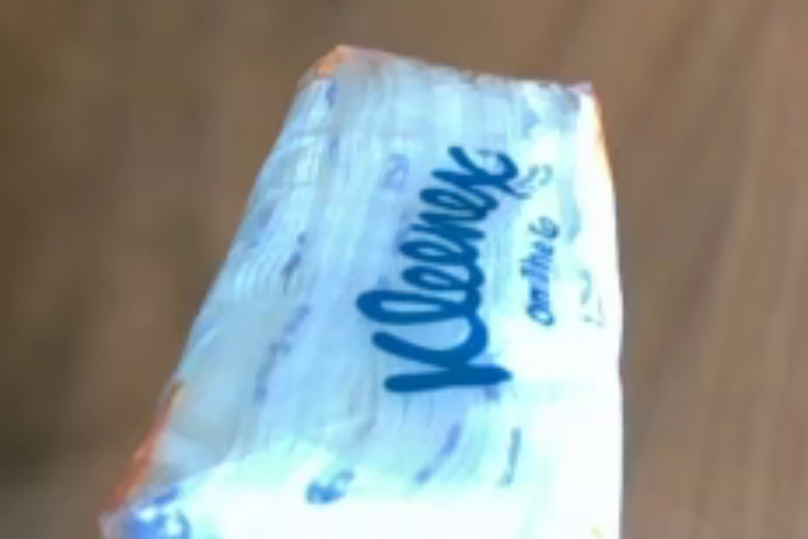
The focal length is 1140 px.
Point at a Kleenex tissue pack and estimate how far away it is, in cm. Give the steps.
Location: (393, 428)
Edge pixels: (145, 446), (620, 446)
Apparent size = 620 - 145 = 475 px
True size ≈ 2.7 cm
Depth = focal length * true size / apparent size = 1140 * 2.7 / 475 = 6.5 cm
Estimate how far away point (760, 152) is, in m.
0.263
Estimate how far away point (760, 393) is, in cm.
24.3
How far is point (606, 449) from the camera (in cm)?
6.4
